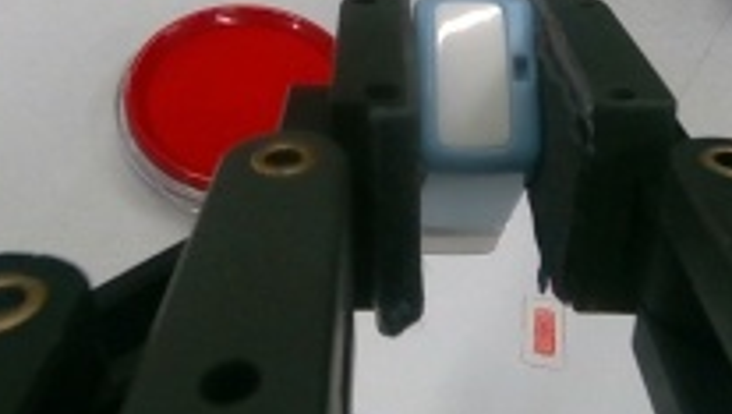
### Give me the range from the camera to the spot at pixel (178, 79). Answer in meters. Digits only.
0.245

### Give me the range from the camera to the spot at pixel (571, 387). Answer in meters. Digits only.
0.224

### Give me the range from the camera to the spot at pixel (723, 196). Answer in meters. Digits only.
0.073

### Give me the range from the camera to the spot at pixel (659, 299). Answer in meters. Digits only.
0.084

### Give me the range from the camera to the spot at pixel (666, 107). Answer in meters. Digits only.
0.081

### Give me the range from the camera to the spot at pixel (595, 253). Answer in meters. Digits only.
0.090

